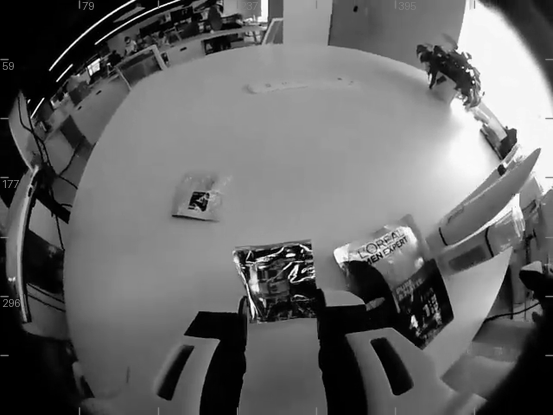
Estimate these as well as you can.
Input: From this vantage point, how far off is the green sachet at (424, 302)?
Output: Its depth is about 5 inches.
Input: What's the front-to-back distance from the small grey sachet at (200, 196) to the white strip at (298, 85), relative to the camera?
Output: By about 6 inches.
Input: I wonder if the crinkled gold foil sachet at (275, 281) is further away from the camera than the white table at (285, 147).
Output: no
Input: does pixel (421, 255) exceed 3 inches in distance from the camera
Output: yes
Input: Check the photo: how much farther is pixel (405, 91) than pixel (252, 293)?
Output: By about 11 inches.
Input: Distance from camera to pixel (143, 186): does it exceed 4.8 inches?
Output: yes
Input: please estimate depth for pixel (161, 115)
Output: Estimated at 12 inches.
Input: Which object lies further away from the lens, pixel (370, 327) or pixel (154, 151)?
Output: The farther one is pixel (154, 151).
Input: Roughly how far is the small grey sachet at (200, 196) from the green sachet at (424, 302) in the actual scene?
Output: About 11 inches, straight-line.
